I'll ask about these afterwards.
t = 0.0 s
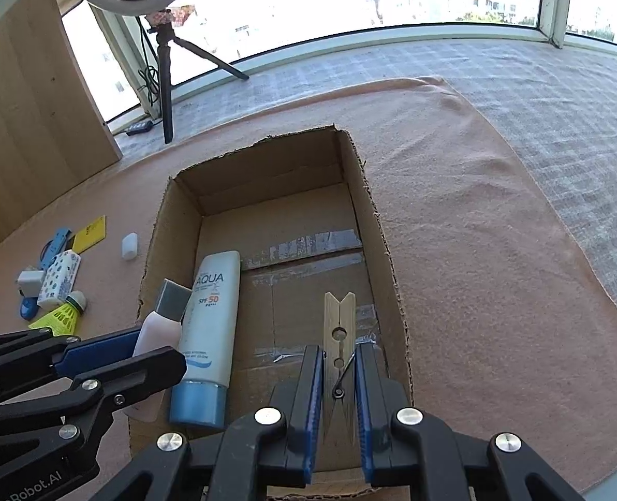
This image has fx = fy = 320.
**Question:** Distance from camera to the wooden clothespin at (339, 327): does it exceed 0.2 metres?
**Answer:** no

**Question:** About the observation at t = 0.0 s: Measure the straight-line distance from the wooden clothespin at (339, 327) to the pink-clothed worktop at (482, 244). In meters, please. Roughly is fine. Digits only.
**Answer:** 0.17

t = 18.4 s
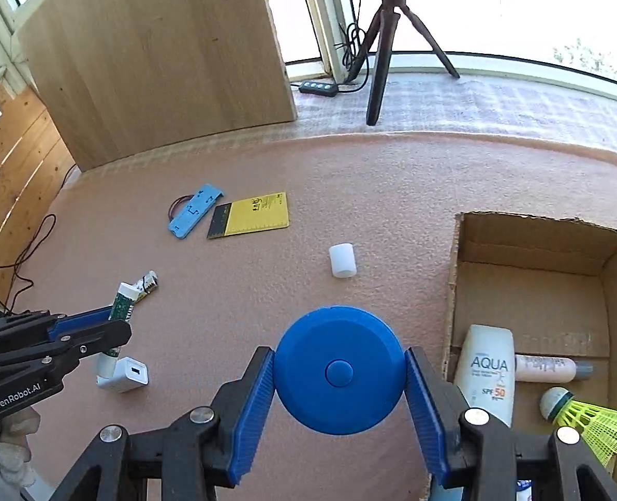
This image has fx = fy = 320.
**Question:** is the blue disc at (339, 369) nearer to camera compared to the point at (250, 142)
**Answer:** yes

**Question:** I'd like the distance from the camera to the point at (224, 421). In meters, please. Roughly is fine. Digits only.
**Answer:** 0.07

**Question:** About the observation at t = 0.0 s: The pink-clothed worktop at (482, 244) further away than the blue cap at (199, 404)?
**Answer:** yes

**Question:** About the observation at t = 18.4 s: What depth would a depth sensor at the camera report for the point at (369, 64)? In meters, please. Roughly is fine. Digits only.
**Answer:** 0.46

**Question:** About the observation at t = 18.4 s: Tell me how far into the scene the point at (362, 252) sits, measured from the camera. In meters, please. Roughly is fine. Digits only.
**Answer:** 0.29

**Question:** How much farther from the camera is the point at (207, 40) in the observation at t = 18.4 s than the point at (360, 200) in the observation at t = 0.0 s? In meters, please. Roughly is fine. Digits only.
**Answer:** 0.12

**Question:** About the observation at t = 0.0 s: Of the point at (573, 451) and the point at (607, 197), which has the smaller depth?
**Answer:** point at (573, 451)

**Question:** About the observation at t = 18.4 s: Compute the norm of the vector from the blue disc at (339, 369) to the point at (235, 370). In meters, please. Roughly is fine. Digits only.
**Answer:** 0.19

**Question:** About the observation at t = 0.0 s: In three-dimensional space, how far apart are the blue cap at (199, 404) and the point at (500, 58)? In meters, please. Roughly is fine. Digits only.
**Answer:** 0.67

